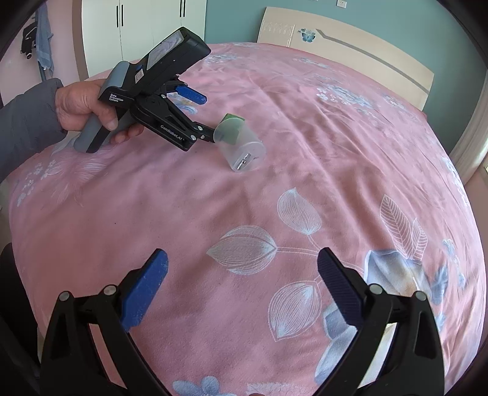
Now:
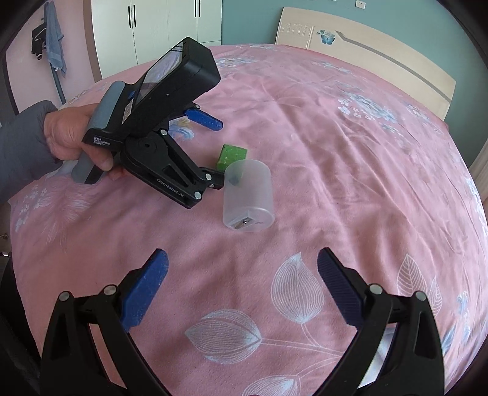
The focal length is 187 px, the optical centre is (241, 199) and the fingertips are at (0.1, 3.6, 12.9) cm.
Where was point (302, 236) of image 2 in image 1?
[295, 177]
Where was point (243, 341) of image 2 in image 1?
[261, 251]
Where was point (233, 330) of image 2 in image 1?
[251, 242]
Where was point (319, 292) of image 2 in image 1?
[315, 213]
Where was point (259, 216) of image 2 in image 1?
[255, 150]
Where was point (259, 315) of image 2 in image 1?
[271, 227]
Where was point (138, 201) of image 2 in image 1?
[154, 157]
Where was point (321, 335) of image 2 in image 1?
[325, 246]
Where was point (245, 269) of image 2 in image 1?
[254, 196]
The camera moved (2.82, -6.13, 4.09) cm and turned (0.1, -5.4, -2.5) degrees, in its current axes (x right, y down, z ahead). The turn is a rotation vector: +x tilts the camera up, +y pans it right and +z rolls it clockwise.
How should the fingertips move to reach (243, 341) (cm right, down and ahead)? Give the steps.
In image 1: (261, 251)
Lens distortion: too large to triangulate
Estimated depth ≈ 11.1 cm
Right of the camera ≈ 0.1 cm
Down from the camera ≈ 10.7 cm
From the fingertips = (right, down, depth) - fingertips = (0.1, 10.7, 11.1) - (0.1, 3.6, 12.9) = (0.0, 7.1, -1.8) cm
Between the fingers? no
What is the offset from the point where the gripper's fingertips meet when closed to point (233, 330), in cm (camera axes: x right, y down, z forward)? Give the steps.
In image 1: (251, 242)
Lens distortion: too large to triangulate
Estimated depth ≈ 11.8 cm
Right of the camera ≈ -0.7 cm
Down from the camera ≈ 10.0 cm
From the fingertips = (right, down, depth) - fingertips = (-0.7, 10.0, 11.8) - (0.1, 3.6, 12.9) = (-0.8, 6.4, -1.1) cm
Between the fingers? no
